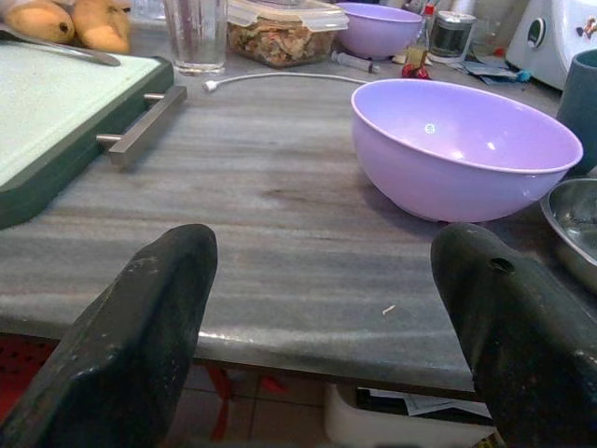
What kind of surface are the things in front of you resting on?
A grey, streaked countertop.
Tell me whether the point at [426, 166] is closer to the camera than the point at [486, 396]. True or false?
false
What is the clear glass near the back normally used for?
It is normally used for drinking water or other beverages.
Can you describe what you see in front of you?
My two dark gripper fingers are in front of a grey streaked counter holding purple bowls, a metal bowl, a cutting board, a clear glass, a food container, a white cable and some yellowish fruit.
Work out how far the purple bowl at [464, 144] is from the camera's viewpoint.
approx. 10.8 in
From where the camera sits, does the point at [278, 174] lie nearer than the point at [469, 198]? True or false?
false
